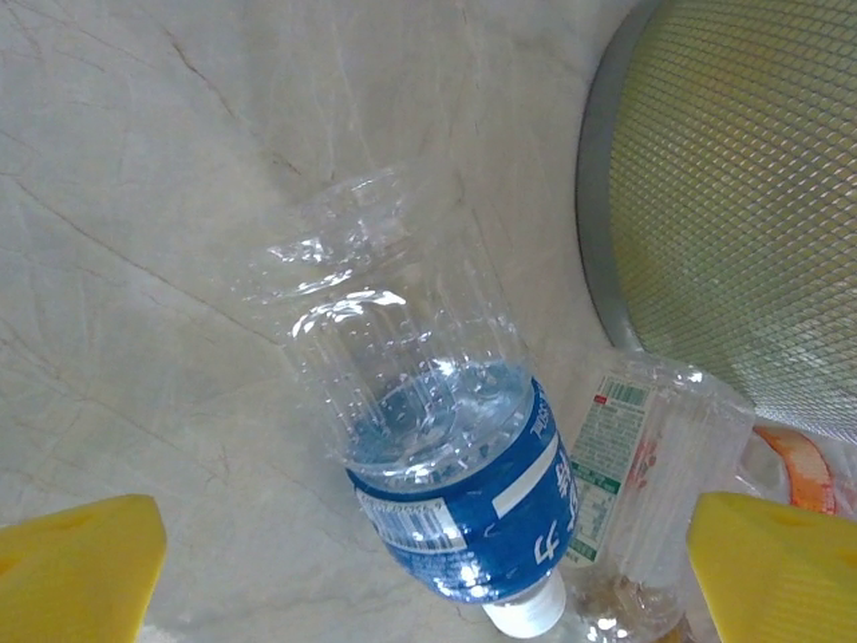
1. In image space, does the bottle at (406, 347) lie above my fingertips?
Yes.
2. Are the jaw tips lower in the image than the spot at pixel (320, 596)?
No.
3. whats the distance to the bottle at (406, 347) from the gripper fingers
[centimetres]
7.2 cm from the fingertips.
